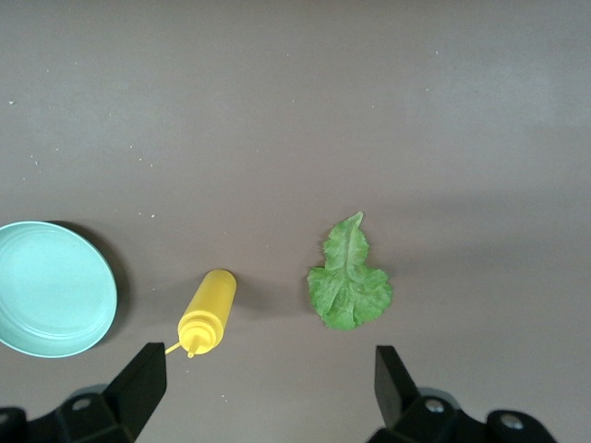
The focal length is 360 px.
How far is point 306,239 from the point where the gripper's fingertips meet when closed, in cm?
33.5

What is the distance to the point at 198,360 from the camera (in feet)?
1.752

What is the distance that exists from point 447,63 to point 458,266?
27.3cm

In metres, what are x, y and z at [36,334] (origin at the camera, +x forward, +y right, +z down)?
(0.512, -0.378, 0.162)

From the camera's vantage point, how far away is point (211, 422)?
0.558 meters

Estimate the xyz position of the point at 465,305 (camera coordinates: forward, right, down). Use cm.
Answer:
(52.0, 24.6, 12.1)

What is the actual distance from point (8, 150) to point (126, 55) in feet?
0.667

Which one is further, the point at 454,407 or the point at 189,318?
the point at 189,318

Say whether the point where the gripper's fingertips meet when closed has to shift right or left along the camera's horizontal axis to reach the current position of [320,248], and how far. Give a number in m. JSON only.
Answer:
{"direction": "right", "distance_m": 0.043}

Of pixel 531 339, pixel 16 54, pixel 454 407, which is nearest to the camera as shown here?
pixel 454 407

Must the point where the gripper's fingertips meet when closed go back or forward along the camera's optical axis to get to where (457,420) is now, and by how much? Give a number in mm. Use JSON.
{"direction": "back", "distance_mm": 64}

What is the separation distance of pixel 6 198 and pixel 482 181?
0.645m

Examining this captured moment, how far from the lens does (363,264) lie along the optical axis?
0.499m

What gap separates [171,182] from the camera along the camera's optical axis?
476 mm

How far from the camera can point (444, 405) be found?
10.1 centimetres

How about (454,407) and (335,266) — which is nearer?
(454,407)

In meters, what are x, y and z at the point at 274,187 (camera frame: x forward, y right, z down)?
(0.480, -0.031, -0.047)

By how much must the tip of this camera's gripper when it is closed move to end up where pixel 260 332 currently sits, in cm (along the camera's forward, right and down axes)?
(36.2, -4.3, 10.2)

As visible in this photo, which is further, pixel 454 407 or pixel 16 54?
pixel 16 54

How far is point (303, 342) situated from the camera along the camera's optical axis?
1.740 feet

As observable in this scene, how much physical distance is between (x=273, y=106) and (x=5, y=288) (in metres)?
0.454

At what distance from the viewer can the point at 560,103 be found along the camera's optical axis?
0.460m

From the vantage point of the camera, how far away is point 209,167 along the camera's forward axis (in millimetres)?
473

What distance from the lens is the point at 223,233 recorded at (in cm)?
49.2

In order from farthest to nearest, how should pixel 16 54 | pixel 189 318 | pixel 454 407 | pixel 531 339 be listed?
pixel 531 339 > pixel 16 54 > pixel 189 318 > pixel 454 407

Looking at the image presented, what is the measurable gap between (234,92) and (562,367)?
629 mm

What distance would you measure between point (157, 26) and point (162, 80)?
0.064 m
